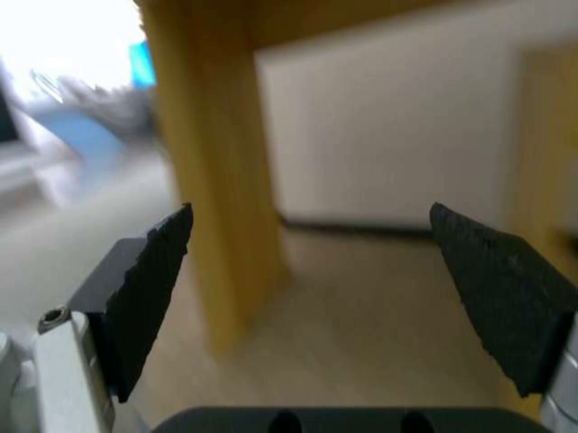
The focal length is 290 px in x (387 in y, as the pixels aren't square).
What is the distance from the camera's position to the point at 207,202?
0.734m

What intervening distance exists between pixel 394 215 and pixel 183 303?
745 mm

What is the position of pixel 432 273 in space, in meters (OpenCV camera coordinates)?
(0.404, 0.122, 0.826)

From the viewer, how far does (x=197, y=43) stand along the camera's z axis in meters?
0.674

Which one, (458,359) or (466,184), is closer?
(458,359)

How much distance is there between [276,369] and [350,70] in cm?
72.7

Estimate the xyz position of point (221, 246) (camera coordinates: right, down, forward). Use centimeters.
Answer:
(-18.3, 6.1, 78.9)

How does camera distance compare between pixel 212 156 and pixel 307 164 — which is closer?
pixel 212 156

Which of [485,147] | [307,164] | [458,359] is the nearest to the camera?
[458,359]

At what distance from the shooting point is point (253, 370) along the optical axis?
68.3 cm

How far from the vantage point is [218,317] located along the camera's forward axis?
2.622 ft

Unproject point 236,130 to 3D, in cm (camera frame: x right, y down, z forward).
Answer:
(-14.8, -17.9, 81.0)

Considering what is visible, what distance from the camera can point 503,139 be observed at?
79.7 cm

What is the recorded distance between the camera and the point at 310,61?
102.4 centimetres

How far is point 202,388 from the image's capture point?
0.673 m

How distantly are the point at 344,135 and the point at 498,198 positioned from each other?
48.5 centimetres

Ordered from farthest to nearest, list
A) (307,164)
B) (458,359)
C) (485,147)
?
(307,164), (485,147), (458,359)

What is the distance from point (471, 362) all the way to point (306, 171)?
29.11 inches

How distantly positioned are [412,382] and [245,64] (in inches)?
28.52

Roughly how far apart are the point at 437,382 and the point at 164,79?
28.25 inches

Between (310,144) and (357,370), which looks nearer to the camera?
(357,370)

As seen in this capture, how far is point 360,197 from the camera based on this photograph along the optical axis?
1067 millimetres

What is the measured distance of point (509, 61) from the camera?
29.43 inches
